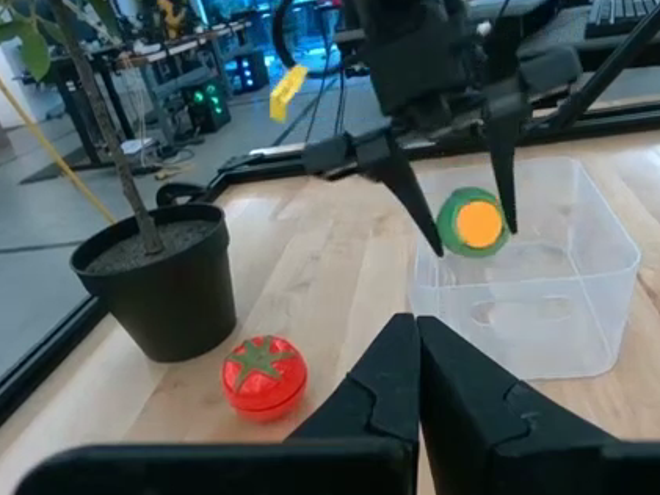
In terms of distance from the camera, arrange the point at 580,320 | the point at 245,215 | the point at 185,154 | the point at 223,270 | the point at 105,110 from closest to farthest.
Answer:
the point at 580,320 < the point at 105,110 < the point at 223,270 < the point at 245,215 < the point at 185,154

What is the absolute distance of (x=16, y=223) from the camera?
149.48 inches

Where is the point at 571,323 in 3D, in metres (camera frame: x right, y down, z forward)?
(0.140, 0.044, 0.282)

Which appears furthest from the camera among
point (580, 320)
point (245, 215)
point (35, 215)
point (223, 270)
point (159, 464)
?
point (35, 215)

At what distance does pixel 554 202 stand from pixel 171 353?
35.0 cm

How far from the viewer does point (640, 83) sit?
33.46 inches

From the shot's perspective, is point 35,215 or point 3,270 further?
point 35,215

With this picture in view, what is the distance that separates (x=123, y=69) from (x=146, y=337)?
173.20 inches

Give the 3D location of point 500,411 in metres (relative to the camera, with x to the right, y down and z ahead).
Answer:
(0.022, 0.021, 0.064)

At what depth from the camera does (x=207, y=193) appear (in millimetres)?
756

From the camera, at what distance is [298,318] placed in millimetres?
443

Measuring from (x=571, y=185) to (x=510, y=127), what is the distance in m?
0.159

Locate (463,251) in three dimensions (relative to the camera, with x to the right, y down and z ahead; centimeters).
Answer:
(8.1, 0.2, 30.4)

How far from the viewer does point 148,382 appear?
1.337ft

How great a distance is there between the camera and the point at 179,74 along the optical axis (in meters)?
4.798

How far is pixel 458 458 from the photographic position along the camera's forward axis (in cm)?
7.1

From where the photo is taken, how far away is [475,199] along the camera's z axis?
29.5cm

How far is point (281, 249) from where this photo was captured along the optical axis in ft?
1.870

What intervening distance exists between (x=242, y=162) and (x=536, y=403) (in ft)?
2.661

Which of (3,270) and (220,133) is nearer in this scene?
(3,270)

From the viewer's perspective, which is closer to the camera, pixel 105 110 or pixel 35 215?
pixel 105 110

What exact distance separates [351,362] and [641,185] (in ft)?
1.250

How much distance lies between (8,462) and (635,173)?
2.099ft
